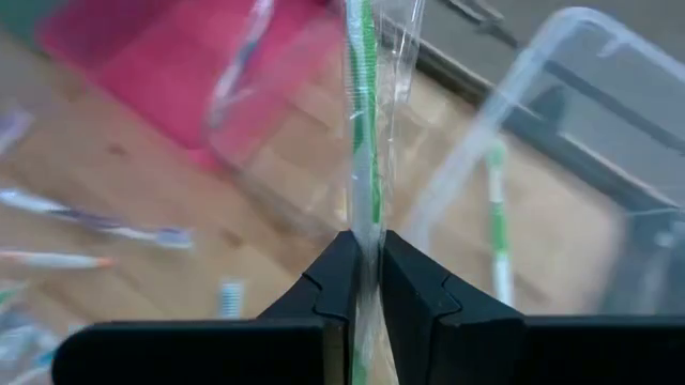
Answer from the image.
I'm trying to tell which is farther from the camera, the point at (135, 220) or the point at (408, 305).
point at (135, 220)
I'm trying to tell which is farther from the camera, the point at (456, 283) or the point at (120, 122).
point at (120, 122)
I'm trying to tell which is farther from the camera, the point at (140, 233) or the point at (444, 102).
point at (444, 102)
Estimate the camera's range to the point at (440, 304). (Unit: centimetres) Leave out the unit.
6.4
